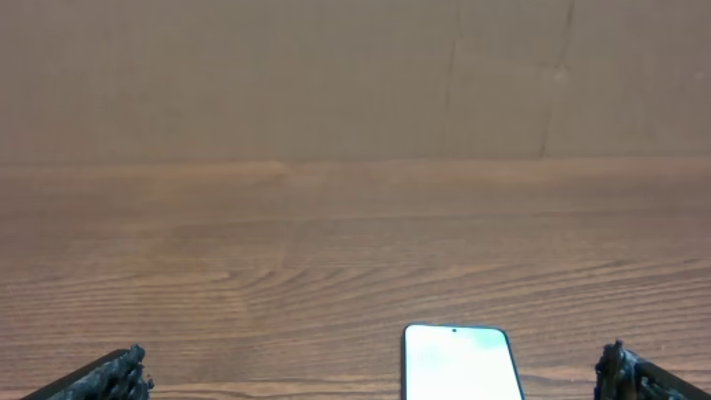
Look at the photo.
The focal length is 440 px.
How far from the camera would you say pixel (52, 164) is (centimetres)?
That's 61.7 cm.
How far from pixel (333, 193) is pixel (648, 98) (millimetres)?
Best guess: 457 mm.
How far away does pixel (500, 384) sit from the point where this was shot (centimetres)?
28.3 cm, roughly.
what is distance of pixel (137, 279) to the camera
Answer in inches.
Somewhere near 15.5 in.
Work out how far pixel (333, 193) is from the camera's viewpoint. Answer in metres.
0.537 m from the camera.
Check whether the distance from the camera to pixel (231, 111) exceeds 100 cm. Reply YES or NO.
NO
